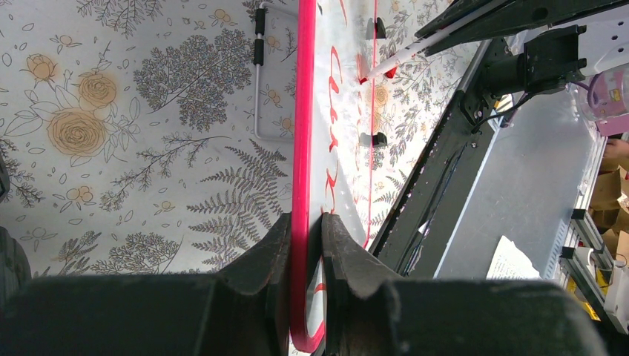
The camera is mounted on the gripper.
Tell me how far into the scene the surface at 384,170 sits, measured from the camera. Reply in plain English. The surface at 384,170 sits about 45.1 centimetres away.
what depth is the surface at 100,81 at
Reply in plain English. It's 27.3 centimetres away.
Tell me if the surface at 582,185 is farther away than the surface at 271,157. Yep.
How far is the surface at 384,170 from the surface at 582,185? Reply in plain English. ~71.3 centimetres
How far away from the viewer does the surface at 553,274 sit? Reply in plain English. It's about 73.3 centimetres away.
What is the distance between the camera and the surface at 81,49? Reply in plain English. It's 26.6 centimetres away.
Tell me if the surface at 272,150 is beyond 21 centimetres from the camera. Yep.
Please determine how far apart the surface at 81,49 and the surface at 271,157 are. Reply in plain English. Looks like 19.3 centimetres.
